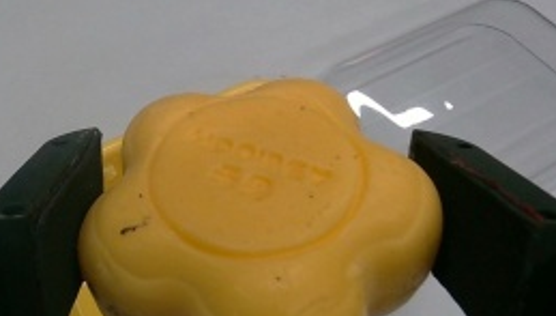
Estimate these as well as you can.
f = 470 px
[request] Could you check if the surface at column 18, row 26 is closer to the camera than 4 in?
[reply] No.
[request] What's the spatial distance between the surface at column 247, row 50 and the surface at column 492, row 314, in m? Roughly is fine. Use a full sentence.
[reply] The distance of the surface at column 247, row 50 from the surface at column 492, row 314 is about 0.19 m.
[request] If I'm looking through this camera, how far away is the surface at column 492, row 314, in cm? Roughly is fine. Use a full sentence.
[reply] The depth of the surface at column 492, row 314 is 8 cm.
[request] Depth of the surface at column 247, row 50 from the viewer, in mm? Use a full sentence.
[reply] The z-distance from the camera to the surface at column 247, row 50 is 245 mm.
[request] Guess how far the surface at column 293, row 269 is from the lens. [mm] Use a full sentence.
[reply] The surface at column 293, row 269 lies at roughly 62 mm from the camera.
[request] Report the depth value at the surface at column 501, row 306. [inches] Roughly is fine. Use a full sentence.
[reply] In this image, the depth of the surface at column 501, row 306 is roughly 3 in.
